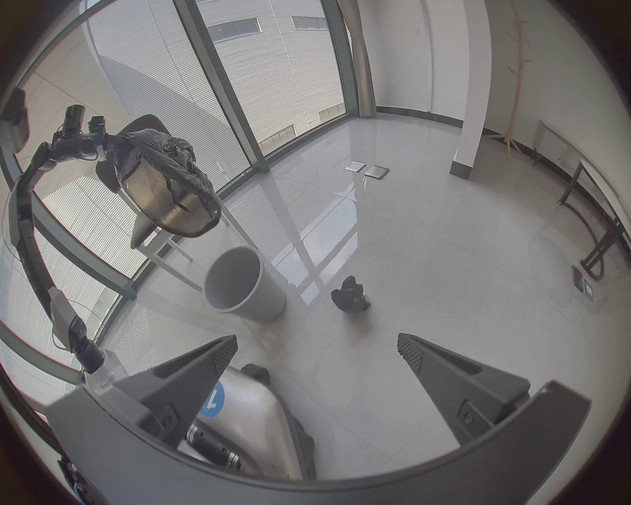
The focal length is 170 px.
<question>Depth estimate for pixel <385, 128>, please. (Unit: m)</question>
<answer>1.41</answer>
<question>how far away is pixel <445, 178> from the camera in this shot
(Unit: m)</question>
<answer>0.83</answer>
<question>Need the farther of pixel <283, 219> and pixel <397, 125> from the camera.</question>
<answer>pixel <397, 125></answer>
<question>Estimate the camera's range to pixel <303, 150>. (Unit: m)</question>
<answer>1.43</answer>
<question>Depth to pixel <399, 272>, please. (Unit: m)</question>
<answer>0.61</answer>
